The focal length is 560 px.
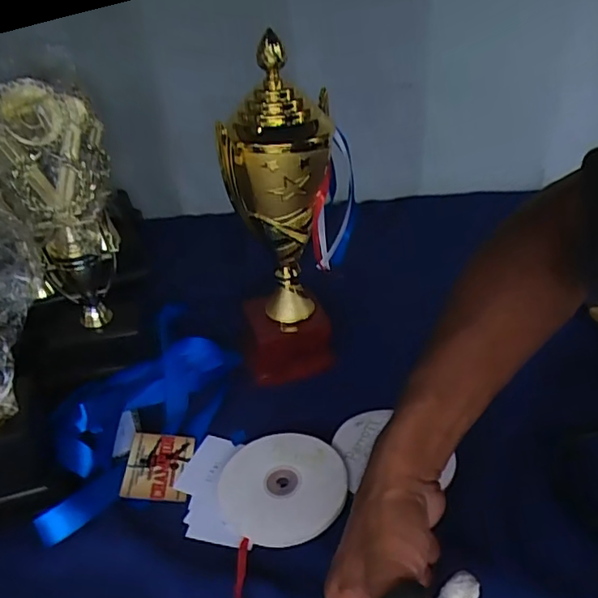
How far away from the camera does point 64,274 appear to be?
0.542 m

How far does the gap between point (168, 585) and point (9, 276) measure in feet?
0.849

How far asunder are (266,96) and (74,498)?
360 mm

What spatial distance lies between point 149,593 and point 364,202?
0.674 metres

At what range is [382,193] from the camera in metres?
0.876

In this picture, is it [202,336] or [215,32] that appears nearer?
[215,32]

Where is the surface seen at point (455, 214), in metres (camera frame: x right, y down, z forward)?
(0.263, -0.142, 0.939)

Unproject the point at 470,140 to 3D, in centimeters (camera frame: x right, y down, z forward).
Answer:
(25.0, -23.1, 81.6)

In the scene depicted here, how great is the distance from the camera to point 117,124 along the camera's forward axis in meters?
0.820

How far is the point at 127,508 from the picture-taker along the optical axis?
456 mm

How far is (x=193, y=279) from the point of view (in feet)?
2.780

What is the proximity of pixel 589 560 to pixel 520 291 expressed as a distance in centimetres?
20.1

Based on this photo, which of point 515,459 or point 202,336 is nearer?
point 515,459

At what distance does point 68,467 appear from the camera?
47.3 centimetres

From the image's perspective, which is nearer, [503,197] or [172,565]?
[172,565]

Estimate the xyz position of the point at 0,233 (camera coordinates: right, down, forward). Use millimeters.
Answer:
(-215, -47, 403)

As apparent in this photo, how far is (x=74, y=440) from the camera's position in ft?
1.592

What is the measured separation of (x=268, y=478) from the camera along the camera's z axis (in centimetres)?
47.1

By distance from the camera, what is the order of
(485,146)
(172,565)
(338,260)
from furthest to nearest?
(485,146) → (338,260) → (172,565)

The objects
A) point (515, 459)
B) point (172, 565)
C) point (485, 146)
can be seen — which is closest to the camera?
point (172, 565)

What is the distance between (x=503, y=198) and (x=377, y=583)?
75.3 centimetres

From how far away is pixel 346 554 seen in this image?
33.4cm

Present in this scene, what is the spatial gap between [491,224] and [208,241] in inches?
18.77
